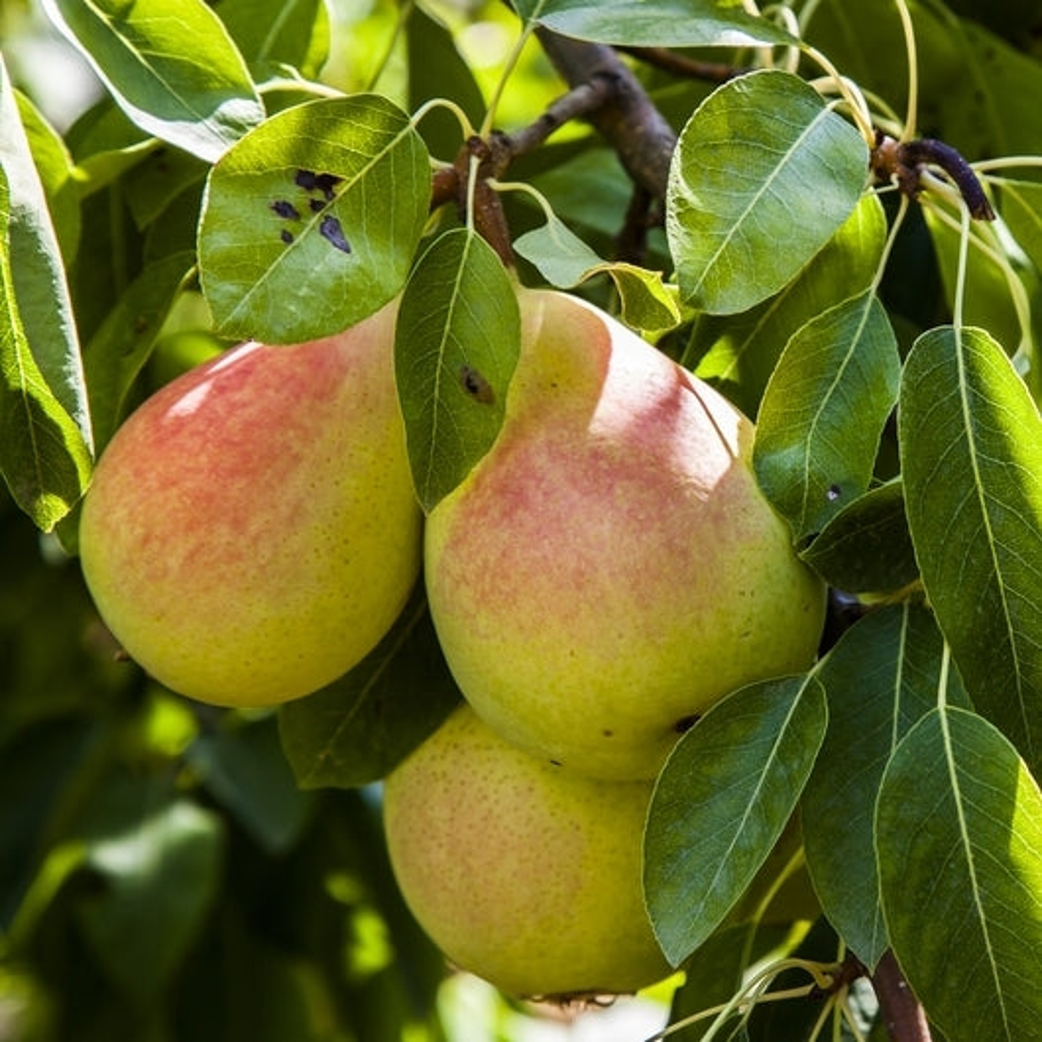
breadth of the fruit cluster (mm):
120
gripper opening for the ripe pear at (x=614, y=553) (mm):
66
